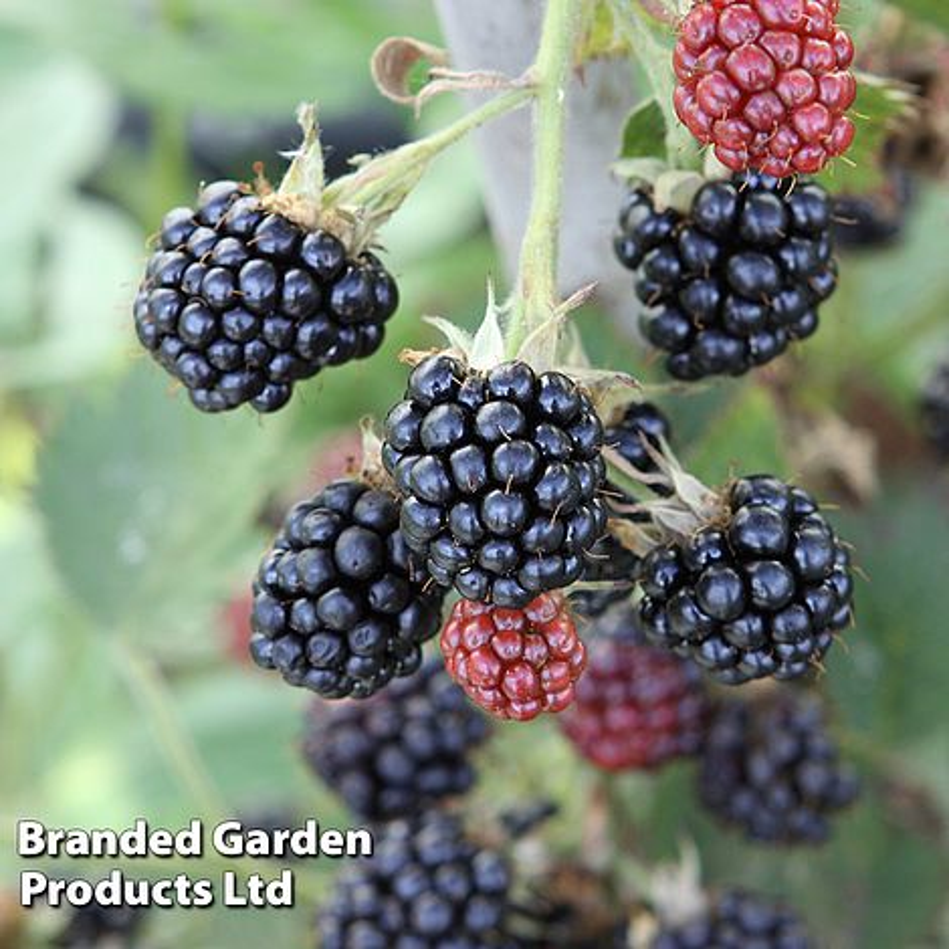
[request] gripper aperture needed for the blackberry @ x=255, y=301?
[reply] 2.1 centimeters
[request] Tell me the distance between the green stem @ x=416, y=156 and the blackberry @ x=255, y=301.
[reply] 2.2 centimeters
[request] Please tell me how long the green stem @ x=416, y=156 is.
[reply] 2.4 centimeters
